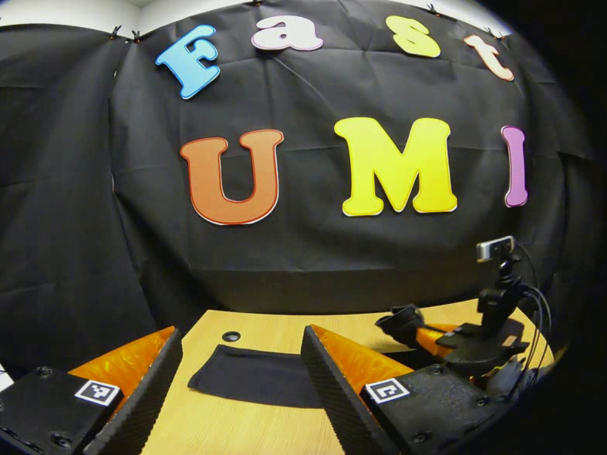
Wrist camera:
Q: Next, the distance between the surface at column 55, row 245 and the surface at column 150, row 99. Give it in cm.
A: 64.3
Q: Next, the distance between the surface at column 392, row 203 and the surface at column 250, row 381. Give it in cm.
A: 62.7
Q: Next, the distance between the surface at column 423, row 193 and the surface at column 301, row 153. Give it in cm.
A: 35.1
